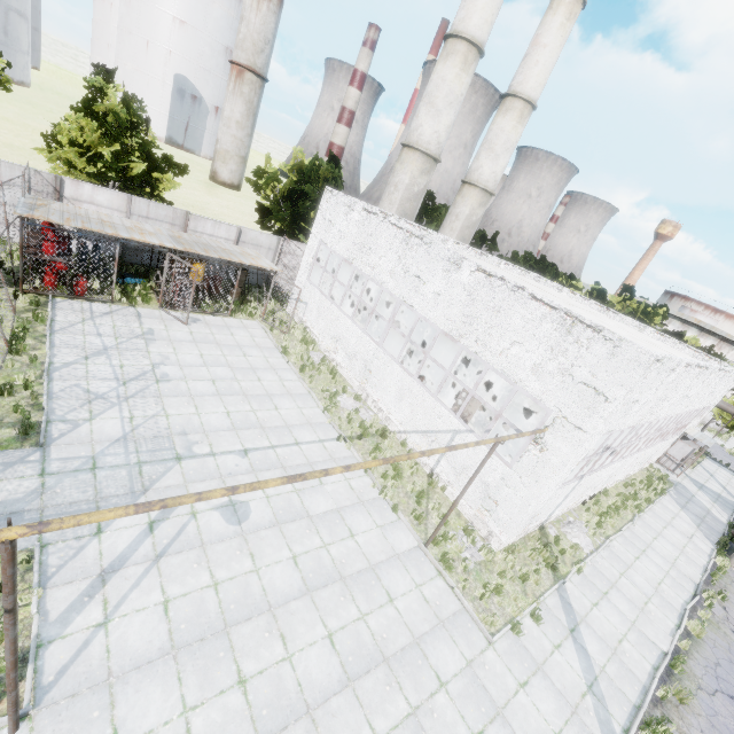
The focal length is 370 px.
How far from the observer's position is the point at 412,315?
23156mm

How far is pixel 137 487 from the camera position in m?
9.55

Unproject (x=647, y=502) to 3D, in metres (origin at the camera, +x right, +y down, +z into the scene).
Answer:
(15.03, 7.28, 19.67)

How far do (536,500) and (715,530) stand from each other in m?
17.8

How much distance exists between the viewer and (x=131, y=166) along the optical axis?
65.0ft

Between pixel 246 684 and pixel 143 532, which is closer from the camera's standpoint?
pixel 246 684

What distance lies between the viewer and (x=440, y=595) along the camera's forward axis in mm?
10297

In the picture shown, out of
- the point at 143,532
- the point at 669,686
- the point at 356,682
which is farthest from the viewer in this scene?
the point at 669,686

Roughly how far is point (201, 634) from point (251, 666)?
1.19 m

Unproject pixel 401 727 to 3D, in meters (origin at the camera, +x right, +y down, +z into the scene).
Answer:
(0.70, 7.23, 7.36)

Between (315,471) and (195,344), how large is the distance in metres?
12.9

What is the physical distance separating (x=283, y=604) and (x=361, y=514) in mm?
3778

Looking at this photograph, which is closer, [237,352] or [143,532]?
[143,532]

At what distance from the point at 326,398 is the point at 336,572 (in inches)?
293

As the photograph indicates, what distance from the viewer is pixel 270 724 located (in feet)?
21.8

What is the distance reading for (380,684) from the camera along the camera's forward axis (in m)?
7.86

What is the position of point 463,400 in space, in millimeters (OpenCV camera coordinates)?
(3654, 1276, 13836)

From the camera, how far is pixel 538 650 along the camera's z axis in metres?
10.0

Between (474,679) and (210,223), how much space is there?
79.1ft

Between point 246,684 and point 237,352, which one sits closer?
point 246,684

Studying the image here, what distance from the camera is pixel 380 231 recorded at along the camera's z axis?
17531mm

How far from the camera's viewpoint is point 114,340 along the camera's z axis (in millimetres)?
14516

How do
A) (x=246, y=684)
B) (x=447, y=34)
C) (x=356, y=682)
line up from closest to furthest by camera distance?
(x=246, y=684) < (x=356, y=682) < (x=447, y=34)
